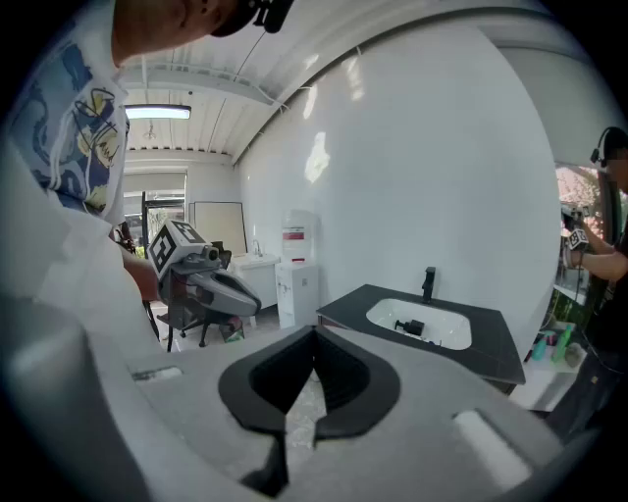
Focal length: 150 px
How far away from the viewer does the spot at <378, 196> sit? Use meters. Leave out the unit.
0.836
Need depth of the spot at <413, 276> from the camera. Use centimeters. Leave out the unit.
72.1
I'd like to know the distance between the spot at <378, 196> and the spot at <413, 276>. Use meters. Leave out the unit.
0.516
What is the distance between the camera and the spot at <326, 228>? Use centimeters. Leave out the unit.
119.7
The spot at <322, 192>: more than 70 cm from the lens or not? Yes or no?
yes
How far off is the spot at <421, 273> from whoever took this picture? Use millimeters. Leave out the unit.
687
